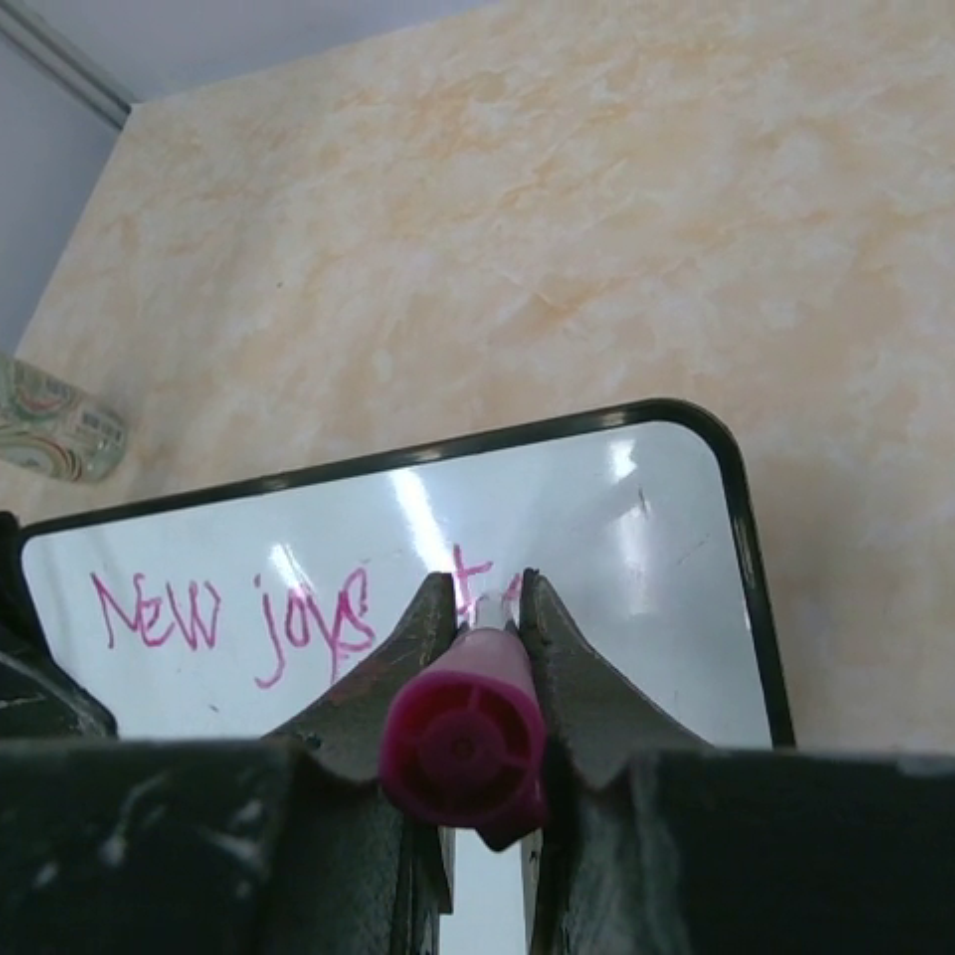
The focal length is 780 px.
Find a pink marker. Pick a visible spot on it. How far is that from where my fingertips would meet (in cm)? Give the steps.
Where the fingertips would meet: pixel (495, 590), depth ≈ 14.9 cm
Pink marker: pixel (458, 741), depth ≈ 7.2 cm
Ahead = object depth - fingertip depth = 7.2 - 14.9 = -7.7 cm
Right of the fingertips ≈ -0.2 cm
Down from the fingertips ≈ 0.4 cm
Total distance = √(ahead² + right² + down²) = √((-7.7)² + (-0.2)² + 0.4²) = 7.7 cm
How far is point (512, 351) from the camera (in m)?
0.420
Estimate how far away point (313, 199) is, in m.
0.565
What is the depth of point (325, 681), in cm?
26.6
